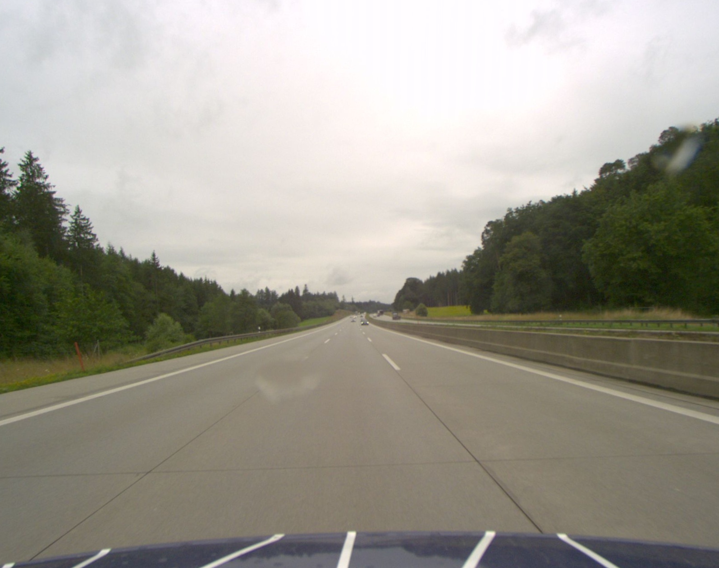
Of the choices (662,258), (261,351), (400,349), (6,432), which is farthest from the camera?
(662,258)

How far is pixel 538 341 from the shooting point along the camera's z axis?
14.2 meters

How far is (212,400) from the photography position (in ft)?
29.4

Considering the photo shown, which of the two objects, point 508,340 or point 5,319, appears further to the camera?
point 5,319

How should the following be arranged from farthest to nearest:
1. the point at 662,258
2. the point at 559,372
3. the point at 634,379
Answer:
the point at 662,258, the point at 559,372, the point at 634,379

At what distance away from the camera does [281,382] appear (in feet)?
37.2

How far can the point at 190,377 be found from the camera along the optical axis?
43.6 feet

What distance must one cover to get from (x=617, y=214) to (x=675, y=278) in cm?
953

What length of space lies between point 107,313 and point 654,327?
39.7m

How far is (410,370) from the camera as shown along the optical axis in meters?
13.0

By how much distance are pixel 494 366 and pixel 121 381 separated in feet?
39.7

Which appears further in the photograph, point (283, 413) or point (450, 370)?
point (450, 370)

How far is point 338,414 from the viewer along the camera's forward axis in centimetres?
725

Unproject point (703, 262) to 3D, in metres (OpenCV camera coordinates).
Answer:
(35.73, -1.97, 43.84)

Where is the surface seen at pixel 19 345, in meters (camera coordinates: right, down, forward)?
(-30.34, 5.59, 35.61)

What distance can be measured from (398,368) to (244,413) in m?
6.96

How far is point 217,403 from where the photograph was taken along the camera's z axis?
28.3 ft

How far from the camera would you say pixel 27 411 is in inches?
329

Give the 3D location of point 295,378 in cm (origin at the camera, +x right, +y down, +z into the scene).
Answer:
(-190, 285, 1190)

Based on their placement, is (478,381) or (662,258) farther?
(662,258)

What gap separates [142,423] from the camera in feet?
22.9

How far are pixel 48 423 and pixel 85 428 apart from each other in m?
1.09

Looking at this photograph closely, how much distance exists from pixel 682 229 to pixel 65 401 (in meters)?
56.1
